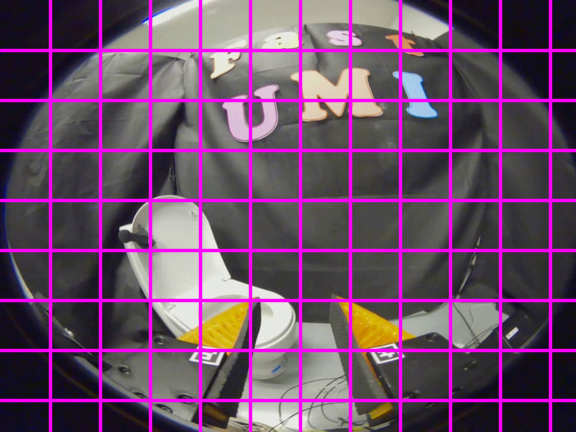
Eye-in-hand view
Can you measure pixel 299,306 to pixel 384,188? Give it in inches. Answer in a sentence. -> The straight-line distance between pixel 299,306 and pixel 384,188 is 30.8 inches.
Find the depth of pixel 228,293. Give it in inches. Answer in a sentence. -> Relative to the camera, pixel 228,293 sits at a depth of 25.2 inches.
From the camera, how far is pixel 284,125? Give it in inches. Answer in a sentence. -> Relative to the camera, pixel 284,125 sits at a depth of 30.0 inches.
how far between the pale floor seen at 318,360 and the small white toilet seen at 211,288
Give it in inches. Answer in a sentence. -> Measured point to point, the pale floor seen at 318,360 and the small white toilet seen at 211,288 are 20.6 inches apart.
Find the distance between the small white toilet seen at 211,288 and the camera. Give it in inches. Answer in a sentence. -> The scene depth at the small white toilet seen at 211,288 is 26.6 inches.
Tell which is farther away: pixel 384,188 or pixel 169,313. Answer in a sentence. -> Given pixel 384,188 and pixel 169,313, the farther one from the lens is pixel 384,188.
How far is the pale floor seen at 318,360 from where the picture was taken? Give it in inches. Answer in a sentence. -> The z-distance from the camera to the pale floor seen at 318,360 is 20.9 inches.
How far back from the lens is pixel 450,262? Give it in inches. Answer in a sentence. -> Pixel 450,262 is at a depth of 26.8 inches.
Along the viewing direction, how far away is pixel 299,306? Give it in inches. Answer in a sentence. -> Pixel 299,306 sits 36.6 inches from the camera.
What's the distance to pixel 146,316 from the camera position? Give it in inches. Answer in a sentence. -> Measured from the camera, pixel 146,316 is 22.5 inches away.
